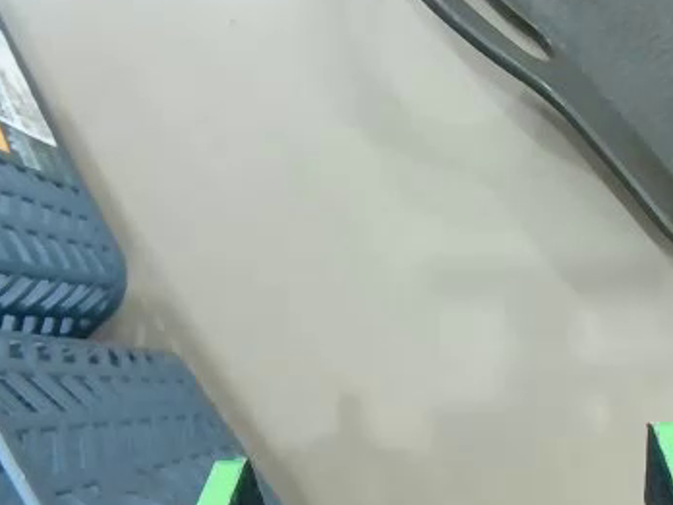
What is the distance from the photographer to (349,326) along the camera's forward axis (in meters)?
0.256

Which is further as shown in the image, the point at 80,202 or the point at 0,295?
the point at 80,202

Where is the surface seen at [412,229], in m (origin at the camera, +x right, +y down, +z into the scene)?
(0.027, -0.008, 0.252)

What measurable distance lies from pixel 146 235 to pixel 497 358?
15.0 centimetres

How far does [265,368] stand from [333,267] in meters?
0.046

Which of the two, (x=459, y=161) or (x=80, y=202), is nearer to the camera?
(x=459, y=161)

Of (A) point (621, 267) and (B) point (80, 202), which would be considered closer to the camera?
(A) point (621, 267)

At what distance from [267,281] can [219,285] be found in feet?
0.068

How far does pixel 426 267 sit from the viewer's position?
0.818 ft

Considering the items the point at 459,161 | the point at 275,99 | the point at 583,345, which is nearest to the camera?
the point at 583,345

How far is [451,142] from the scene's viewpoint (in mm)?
251

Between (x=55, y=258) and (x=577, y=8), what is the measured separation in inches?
8.25

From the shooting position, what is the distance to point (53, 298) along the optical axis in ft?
0.782

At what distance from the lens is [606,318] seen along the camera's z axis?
0.749 ft

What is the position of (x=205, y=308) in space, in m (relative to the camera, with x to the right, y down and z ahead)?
(-0.052, 0.022, 0.274)

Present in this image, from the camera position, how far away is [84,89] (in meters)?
0.305

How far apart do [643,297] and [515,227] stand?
0.168 ft

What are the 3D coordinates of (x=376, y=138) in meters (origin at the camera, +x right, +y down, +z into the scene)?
(0.015, -0.043, 0.260)

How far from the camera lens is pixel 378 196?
257mm

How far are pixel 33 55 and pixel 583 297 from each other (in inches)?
10.84

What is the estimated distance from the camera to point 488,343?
240 mm

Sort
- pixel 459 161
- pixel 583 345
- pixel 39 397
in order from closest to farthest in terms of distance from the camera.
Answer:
pixel 39 397 → pixel 583 345 → pixel 459 161

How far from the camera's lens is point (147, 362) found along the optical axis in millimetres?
246
